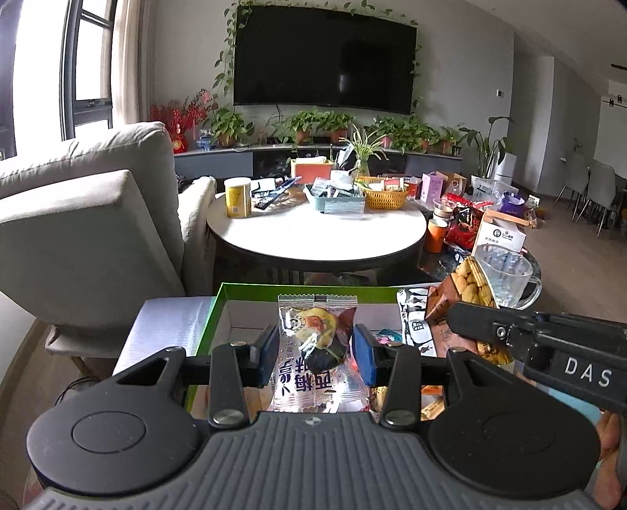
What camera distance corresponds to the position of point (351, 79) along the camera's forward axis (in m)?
2.191

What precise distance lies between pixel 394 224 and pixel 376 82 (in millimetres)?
2010

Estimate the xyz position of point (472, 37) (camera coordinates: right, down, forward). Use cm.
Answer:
(169.5, -239.3, 207.5)

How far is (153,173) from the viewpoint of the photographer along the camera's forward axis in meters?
0.478

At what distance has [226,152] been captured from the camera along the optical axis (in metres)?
2.133

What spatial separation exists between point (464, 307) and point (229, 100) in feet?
8.314

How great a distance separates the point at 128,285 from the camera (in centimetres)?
54.8

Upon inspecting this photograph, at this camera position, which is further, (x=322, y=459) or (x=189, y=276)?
(x=189, y=276)

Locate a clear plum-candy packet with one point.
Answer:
(319,353)

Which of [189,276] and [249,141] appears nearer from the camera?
[189,276]

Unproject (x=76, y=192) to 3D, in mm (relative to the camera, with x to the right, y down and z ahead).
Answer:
(-379, -112, 346)

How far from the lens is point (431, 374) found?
9.1cm

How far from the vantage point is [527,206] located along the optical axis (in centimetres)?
240.1

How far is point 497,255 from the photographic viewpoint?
361 mm

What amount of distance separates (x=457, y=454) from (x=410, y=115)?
2947 millimetres

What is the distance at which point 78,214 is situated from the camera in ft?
1.142

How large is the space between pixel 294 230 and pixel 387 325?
1.771 feet

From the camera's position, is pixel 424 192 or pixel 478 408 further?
pixel 424 192
